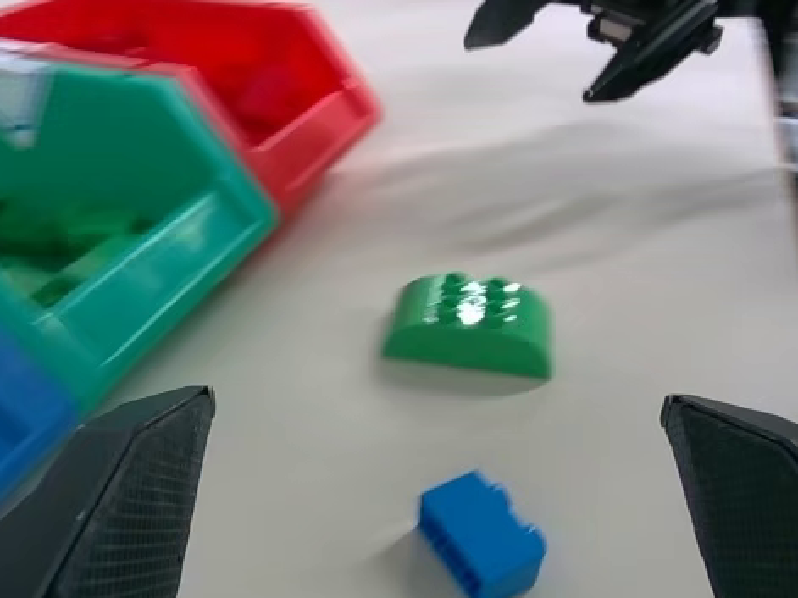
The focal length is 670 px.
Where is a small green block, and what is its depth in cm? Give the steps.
Pixel: (454, 319)
Edges: (395, 311), (549, 332)
Apparent span = sqrt((549 - 395)^2 + (332 - 311)^2) = 155 px
Actual span ≈ 5.8 cm
Distance = focal length * actual span / apparent span = 670 * 5.8 / 155 = 25.1 cm
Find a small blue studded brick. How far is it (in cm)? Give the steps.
Pixel: (492, 554)
Edges: (446, 483), (522, 591)
Apparent span = sqrt((522 - 446)^2 + (591 - 483)^2) = 132 px
Actual span ≈ 3.5 cm
Distance = focal length * actual span / apparent span = 670 * 3.5 / 132 = 17.8 cm
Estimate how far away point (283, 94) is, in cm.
37.6
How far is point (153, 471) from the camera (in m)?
0.077
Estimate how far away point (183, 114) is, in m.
0.265
